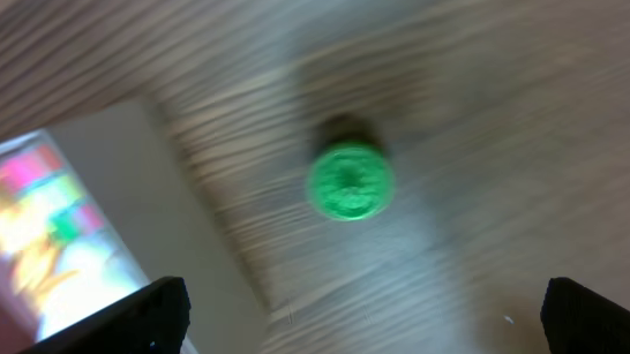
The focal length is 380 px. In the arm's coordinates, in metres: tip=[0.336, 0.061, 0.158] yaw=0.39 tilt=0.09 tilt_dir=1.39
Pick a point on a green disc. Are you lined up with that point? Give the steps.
Green disc: at (351, 178)
Going straight down, the gripper lands at: (347, 128)
Offset right in the image ≈ 0.001 m
Offset up in the image ≈ -0.025 m
Image right, in the arm's axes = (cos(yaw), sin(yaw)) = (cos(0.39), sin(0.39)) = (0.925, 0.380)
Image up, in the arm's axes = (-sin(yaw), cos(yaw)) = (-0.380, 0.925)
Move = offset right × image right + offset up × image up = 0.001 × (0.925, 0.380) + (-0.025) × (-0.380, 0.925) = (0.010, -0.023) m
Target = tip + move = (0.336, 0.061) + (0.010, -0.023) = (0.346, 0.038) m
Distance to move = √(0.010² + (-0.023)²) = 0.025 m
Lined up (within 0.02 m)? 0.025 ≥ 0.02, so no
